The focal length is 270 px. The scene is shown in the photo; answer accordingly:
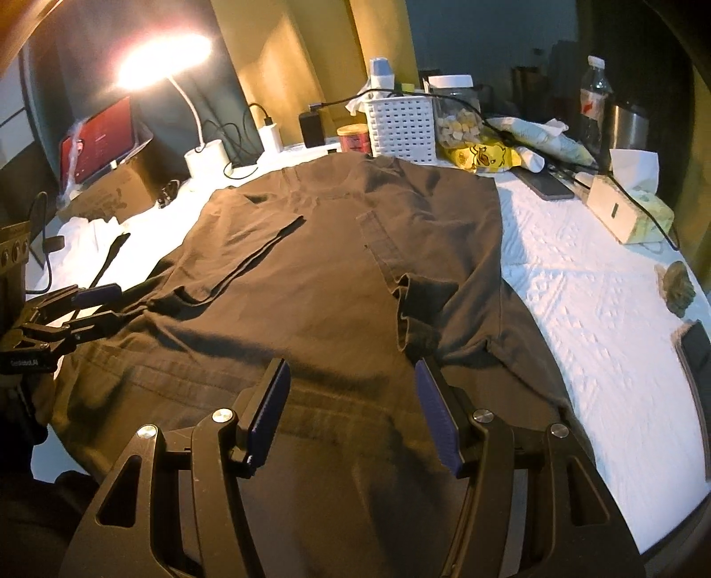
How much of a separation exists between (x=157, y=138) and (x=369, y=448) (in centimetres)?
70.3

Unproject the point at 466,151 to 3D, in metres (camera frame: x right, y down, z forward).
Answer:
(0.158, -0.191, 0.321)

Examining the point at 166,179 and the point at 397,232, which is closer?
the point at 397,232

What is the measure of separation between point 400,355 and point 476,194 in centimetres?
21.0

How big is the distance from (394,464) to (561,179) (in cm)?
42.1

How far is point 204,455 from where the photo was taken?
54 millimetres

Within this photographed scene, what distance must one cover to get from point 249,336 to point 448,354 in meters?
0.147

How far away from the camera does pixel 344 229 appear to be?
285 mm

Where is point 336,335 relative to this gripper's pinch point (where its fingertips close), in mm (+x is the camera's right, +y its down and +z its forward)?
(-12, -3, 67)

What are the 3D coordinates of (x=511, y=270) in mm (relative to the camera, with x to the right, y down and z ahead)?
(139, -17, 211)

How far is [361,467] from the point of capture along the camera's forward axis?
0.126m

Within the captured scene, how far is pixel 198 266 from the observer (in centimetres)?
28.3

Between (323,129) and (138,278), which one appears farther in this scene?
(323,129)

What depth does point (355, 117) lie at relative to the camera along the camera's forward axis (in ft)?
1.398

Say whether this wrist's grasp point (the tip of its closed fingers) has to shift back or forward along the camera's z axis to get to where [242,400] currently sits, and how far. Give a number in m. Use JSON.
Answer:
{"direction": "back", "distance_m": 0.046}

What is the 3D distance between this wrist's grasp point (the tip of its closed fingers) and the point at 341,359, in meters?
0.053

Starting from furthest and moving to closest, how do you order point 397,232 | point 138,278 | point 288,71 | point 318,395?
point 288,71, point 138,278, point 397,232, point 318,395

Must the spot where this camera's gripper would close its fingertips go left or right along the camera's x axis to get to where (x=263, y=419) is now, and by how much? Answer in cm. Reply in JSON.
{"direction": "left", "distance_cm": 2.9}

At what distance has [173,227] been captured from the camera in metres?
0.381

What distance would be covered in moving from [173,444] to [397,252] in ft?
0.715

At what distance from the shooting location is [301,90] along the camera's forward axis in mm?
387

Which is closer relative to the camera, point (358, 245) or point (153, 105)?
point (358, 245)

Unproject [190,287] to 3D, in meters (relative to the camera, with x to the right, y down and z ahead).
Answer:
(-0.174, -0.002, 0.259)

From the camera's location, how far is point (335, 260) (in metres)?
0.254

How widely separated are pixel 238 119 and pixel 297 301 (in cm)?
45.7

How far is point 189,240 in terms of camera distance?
301 mm

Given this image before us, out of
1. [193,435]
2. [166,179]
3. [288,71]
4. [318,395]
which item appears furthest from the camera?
[166,179]
